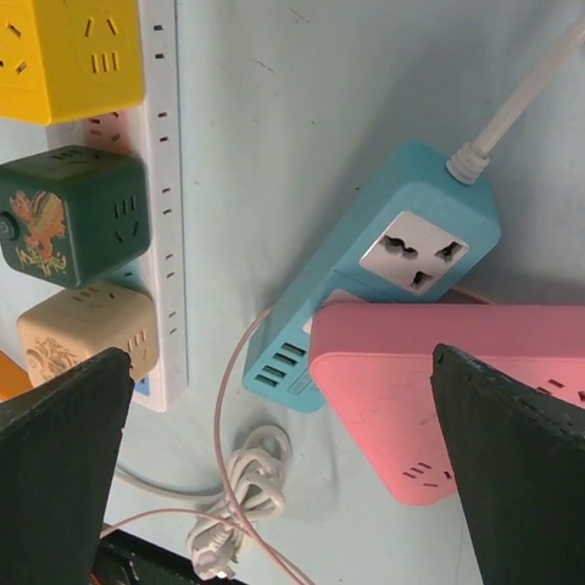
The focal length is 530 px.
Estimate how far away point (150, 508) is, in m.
0.497
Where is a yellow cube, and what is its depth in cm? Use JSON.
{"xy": [46, 54], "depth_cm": 20.7}
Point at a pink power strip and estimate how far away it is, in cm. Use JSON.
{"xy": [567, 350], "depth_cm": 20.4}
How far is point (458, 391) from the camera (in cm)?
12.5
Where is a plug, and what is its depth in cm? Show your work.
Pixel: (93, 319)
Opposite edges: (20, 336), (156, 329)
Size in pixels = √((156 - 20)² + (336 - 329)²) = 136 px
Real size ≈ 7.6 cm
Depth = focal length × real size / size in pixels = 530 × 7.6 / 136 = 29.6 cm
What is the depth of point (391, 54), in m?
0.227
